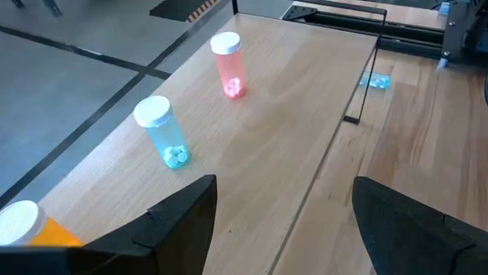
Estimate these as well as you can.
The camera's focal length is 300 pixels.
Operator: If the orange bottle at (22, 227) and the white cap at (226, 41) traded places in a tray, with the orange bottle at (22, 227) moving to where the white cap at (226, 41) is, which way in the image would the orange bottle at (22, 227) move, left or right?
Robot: Right.
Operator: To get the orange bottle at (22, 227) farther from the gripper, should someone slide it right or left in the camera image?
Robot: Left.
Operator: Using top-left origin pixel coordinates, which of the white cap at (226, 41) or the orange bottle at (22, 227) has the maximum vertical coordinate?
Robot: The orange bottle.
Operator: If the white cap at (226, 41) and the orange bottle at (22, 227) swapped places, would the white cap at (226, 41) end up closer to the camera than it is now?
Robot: Yes.
